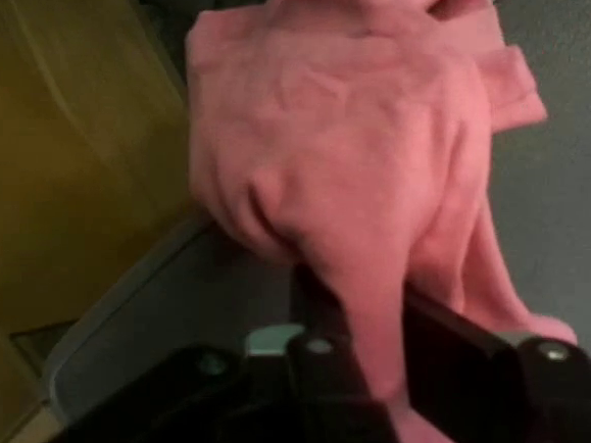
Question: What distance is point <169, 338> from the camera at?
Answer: ~11.5 in

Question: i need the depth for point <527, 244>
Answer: ~9.9 in

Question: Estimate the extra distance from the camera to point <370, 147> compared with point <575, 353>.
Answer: ~1.4 in

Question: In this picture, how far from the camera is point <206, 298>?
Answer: ~11.2 in

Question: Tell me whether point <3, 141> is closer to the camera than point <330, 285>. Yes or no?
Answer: no

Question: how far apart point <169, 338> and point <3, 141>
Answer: ~14.5 in

